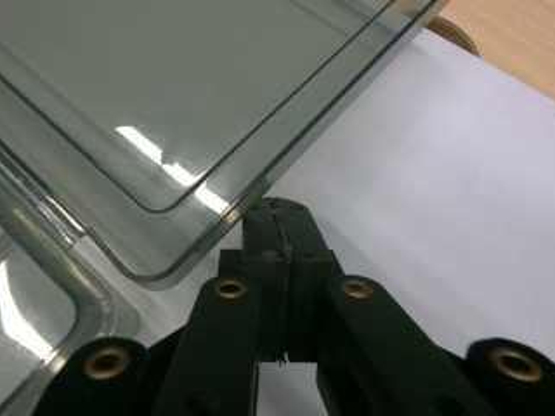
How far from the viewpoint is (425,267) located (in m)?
0.118

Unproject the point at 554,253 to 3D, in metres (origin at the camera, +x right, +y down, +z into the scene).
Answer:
(0.083, 0.014, 0.123)

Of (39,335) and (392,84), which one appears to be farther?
(392,84)

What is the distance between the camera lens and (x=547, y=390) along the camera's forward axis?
0.054 metres

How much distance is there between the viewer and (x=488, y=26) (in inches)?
7.43

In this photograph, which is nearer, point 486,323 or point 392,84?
point 486,323

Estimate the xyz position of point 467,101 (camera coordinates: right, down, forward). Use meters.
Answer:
(0.066, -0.038, 0.139)

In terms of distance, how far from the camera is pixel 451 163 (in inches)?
5.14

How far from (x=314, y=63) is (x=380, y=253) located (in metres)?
0.070

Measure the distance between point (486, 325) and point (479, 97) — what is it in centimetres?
7.8

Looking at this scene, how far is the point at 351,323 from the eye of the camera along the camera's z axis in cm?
6.3

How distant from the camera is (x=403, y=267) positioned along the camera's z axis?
117 millimetres

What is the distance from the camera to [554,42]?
0.618ft

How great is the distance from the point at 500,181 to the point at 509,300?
0.038 metres

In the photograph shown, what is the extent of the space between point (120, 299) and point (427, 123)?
0.371 ft

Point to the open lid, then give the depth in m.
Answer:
[160, 96], 0.109 m

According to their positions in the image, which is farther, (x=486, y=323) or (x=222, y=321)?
(x=486, y=323)

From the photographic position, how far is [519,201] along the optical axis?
0.128m
